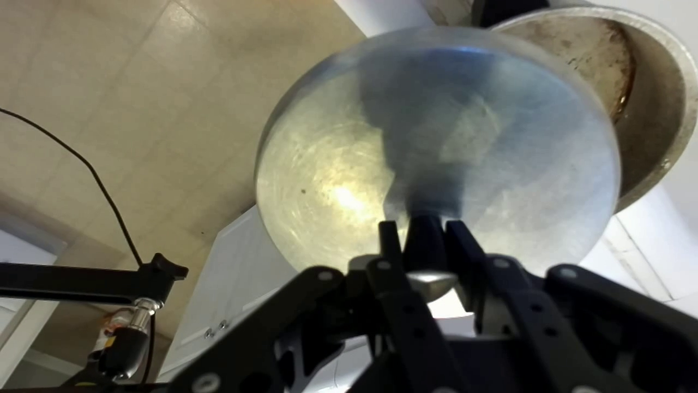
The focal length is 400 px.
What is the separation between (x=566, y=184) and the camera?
153 mm

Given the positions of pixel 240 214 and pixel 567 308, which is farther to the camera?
pixel 240 214

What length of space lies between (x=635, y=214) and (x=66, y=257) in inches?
93.37

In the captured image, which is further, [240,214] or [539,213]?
[240,214]

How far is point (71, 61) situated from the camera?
126.9 centimetres

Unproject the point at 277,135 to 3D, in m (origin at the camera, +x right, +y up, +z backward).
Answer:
(-0.029, 0.025, -0.154)

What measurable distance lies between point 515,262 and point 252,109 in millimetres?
1305

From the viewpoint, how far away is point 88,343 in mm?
2617

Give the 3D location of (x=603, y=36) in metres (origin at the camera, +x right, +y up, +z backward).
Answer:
(0.146, 0.095, -0.233)

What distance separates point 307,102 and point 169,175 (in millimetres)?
1587

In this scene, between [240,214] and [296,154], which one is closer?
[296,154]

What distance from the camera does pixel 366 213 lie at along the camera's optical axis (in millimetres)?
171

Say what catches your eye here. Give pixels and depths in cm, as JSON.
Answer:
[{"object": "pot", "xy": [654, 103], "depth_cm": 23.2}, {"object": "lid", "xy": [436, 141], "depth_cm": 14.8}]

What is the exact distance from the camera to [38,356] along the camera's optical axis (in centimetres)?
280.0

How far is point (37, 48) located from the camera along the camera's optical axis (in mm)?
1248

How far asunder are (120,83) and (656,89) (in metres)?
1.46

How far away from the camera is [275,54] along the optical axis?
1.20m

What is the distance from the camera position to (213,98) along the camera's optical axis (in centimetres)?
132.0
